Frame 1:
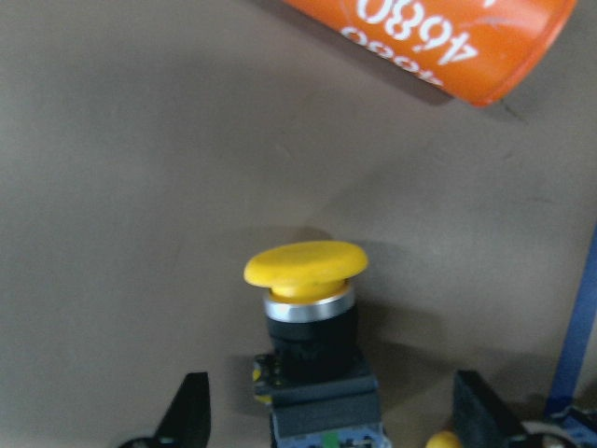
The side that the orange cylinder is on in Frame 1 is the right.
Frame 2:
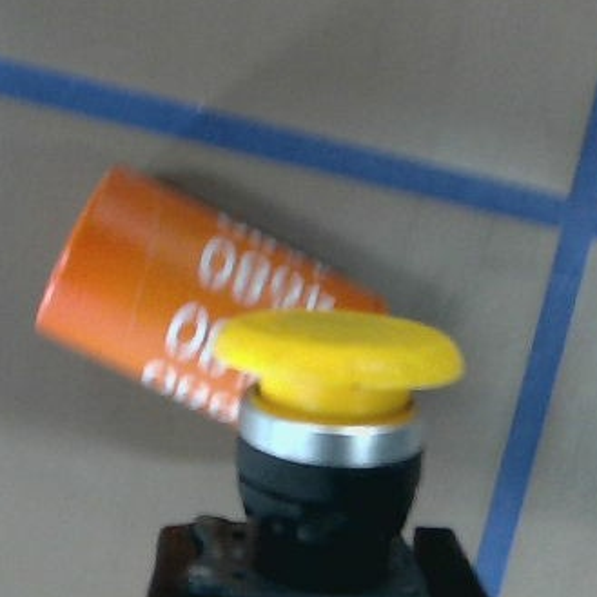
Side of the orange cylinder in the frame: left.
